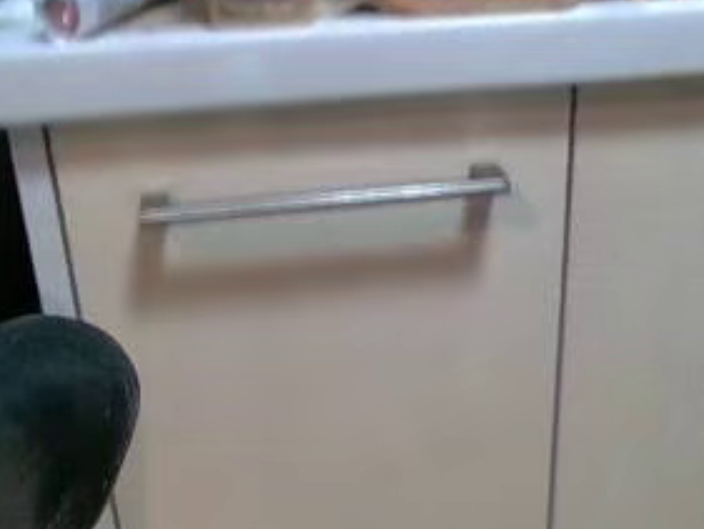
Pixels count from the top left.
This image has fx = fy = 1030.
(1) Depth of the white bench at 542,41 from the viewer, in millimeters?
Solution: 534
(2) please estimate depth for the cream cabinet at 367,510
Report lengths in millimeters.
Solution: 660
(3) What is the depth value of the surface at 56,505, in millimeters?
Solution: 86
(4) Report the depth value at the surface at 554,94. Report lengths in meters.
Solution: 0.559
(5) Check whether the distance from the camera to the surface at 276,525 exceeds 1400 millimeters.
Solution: No
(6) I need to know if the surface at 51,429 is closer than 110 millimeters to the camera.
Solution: Yes
